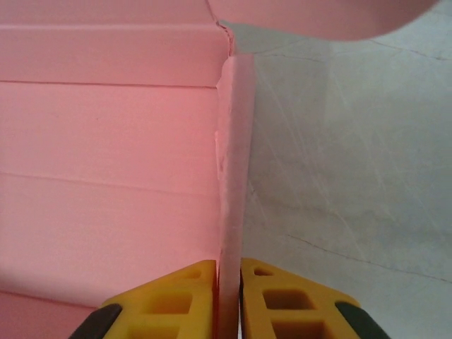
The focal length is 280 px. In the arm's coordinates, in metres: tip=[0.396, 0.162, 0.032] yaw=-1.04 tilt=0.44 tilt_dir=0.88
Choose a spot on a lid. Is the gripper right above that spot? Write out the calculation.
Lid: pixel (328, 19)
Where the gripper would land: (227, 275)
Error right in the image: about 0.035 m
Error up in the image: about 0.089 m
Image right, in the arm's axes = (cos(yaw), sin(yaw)) = (cos(-1.04), sin(-1.04)) = (0.506, -0.862)
Image up, in the arm's axes = (-sin(yaw), cos(yaw)) = (0.862, 0.506)
Move = error right * image right + error up * image up = 0.035 * (0.506, -0.862) + 0.089 * (0.862, 0.506) = (0.094, 0.015) m
Goal = tip + move = (0.396, 0.162) + (0.094, 0.015) = (0.490, 0.177) m
Distance to move = sqrt(0.094^2 + 0.015^2) = 0.095 m
Lined up (within 0.02 m)? 0.095 >= 0.02, so no
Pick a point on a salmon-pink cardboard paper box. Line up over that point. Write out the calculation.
Salmon-pink cardboard paper box: pixel (128, 95)
Where the gripper would land: (227, 275)
Error right in the image: about -0.044 m
Error up in the image: about 0.065 m
Image right, in the arm's axes = (cos(yaw), sin(yaw)) = (cos(-1.04), sin(-1.04)) = (0.506, -0.862)
Image up, in the arm's axes = (-sin(yaw), cos(yaw)) = (0.862, 0.506)
Move = error right * image right + error up * image up = -0.044 * (0.506, -0.862) + 0.065 * (0.862, 0.506) = (0.034, 0.071) m
Goal = tip + move = (0.396, 0.162) + (0.034, 0.071) = (0.430, 0.233) m
Distance to move = sqrt(0.034^2 + 0.071^2) = 0.079 m
Lined up before moving (within 0.02 m)? 0.079 >= 0.02, so no
